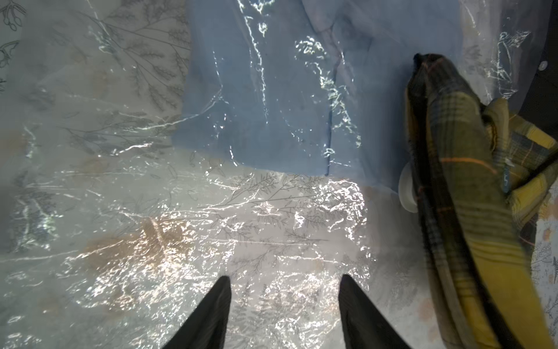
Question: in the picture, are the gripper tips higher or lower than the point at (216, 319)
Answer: higher

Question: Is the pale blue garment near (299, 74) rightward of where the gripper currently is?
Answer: yes

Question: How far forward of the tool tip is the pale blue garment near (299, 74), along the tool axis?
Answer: about 150 mm

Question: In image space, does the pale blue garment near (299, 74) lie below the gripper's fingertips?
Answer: no

